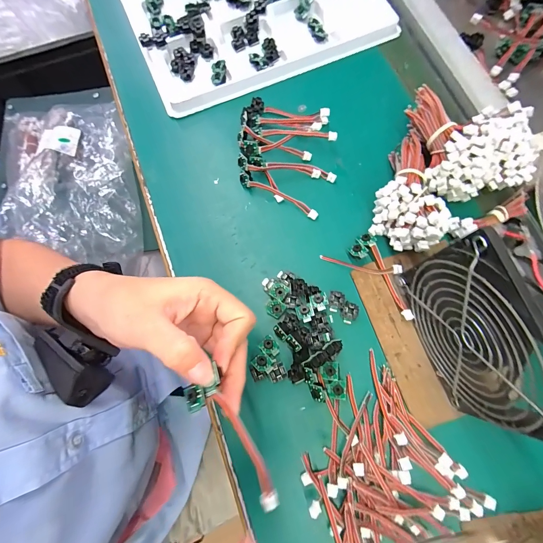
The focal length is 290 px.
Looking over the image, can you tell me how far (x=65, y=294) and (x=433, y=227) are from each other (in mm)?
286

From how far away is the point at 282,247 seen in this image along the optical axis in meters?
0.288

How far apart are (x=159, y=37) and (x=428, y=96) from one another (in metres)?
0.308

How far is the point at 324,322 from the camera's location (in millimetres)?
251

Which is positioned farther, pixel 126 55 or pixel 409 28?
pixel 126 55

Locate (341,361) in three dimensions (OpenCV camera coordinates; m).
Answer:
(0.062, 0.080, 0.260)

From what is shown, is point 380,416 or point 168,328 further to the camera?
point 380,416

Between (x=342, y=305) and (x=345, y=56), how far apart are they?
0.963 ft

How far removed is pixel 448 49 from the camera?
13.15 inches

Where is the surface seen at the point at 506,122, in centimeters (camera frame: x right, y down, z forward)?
(20.3, -12.9, 25.2)

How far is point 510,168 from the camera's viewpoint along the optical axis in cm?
26.3

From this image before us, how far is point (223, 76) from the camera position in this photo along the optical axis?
0.329 meters

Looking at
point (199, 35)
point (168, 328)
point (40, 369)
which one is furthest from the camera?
point (199, 35)

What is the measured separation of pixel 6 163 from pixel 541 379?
98.9 centimetres

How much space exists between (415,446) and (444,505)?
4.6 centimetres

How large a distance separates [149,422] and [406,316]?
26.9 cm

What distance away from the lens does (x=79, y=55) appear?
67.9 cm

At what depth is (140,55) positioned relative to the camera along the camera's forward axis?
37.2cm

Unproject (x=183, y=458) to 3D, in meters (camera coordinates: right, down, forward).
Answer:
(-0.107, 0.228, 0.357)

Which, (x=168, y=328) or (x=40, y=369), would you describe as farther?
(x=40, y=369)

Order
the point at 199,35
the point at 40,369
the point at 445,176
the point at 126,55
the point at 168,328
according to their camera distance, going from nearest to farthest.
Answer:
the point at 168,328 < the point at 40,369 < the point at 445,176 < the point at 199,35 < the point at 126,55

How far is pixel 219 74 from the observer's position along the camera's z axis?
1.077 feet

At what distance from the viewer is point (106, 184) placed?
0.552m
